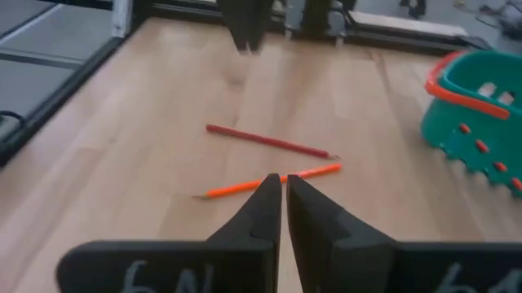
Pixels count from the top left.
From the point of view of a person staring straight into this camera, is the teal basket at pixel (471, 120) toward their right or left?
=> left
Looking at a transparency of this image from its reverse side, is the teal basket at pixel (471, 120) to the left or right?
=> left
